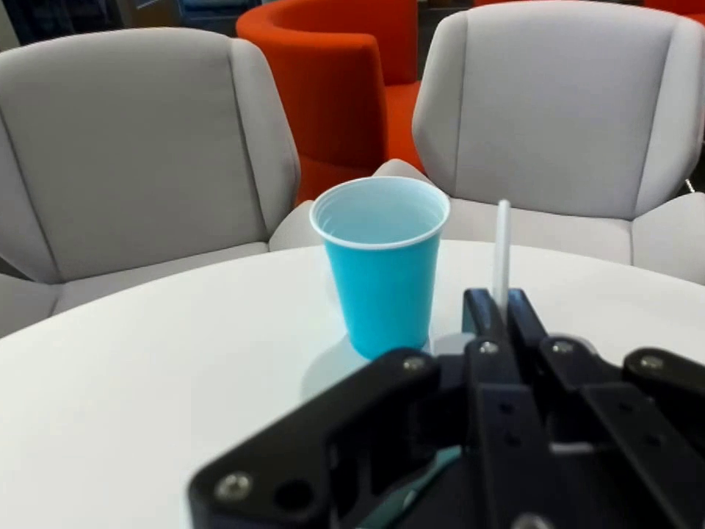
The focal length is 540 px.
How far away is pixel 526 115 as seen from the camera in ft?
3.66

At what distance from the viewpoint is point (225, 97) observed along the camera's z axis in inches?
38.49

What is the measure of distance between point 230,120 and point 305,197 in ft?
1.71

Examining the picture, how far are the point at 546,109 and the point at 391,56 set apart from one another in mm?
882

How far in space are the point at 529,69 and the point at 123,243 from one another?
868mm

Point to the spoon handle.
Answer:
[501,249]

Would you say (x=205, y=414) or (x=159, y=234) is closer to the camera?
(x=205, y=414)

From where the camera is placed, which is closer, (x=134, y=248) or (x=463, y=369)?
(x=463, y=369)

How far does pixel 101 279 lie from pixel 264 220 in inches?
12.48

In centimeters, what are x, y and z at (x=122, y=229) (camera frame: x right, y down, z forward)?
(-42.5, -6.5, 104.1)

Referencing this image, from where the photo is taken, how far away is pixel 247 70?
0.96m

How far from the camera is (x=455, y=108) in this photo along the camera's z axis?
1157 millimetres

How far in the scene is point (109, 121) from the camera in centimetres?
96.2

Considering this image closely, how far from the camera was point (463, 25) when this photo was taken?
1.10m

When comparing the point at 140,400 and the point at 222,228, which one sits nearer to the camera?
the point at 140,400

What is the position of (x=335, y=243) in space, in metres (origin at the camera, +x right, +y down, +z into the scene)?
(-0.010, -0.013, 0.337)

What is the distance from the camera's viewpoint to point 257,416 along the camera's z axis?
0.38 metres

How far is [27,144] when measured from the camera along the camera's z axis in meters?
0.94
